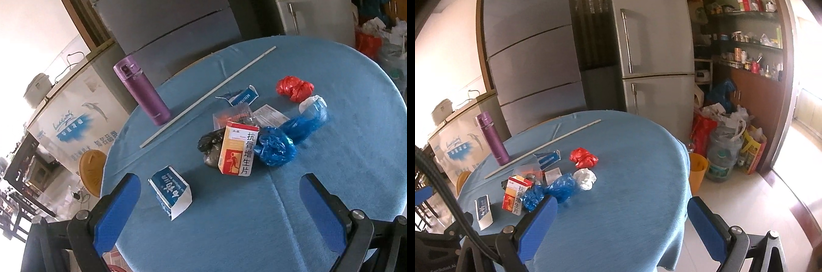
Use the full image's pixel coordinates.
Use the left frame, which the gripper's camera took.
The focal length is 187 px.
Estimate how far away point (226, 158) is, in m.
0.306
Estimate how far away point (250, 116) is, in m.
0.365
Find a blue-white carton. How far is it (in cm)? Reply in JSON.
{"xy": [171, 192], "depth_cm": 32.3}
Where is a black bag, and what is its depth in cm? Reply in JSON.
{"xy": [210, 146], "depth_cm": 35.5}
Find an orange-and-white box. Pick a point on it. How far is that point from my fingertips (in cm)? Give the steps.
Where the fingertips would meet: pixel (218, 169), depth ≈ 13.1 cm
Orange-and-white box: pixel (237, 151), depth ≈ 30.7 cm
Ahead = object depth − fingertip depth = 30.7 − 13.1 = 17.6 cm
Right of the fingertips ≈ 3.1 cm
Down from the fingertips ≈ 1.6 cm
Distance = √(ahead² + right² + down²) = √(17.6² + 3.1² + 1.6²) = 17.9 cm
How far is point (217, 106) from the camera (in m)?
0.513
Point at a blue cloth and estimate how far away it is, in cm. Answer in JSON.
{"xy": [341, 185], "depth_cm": 23.9}
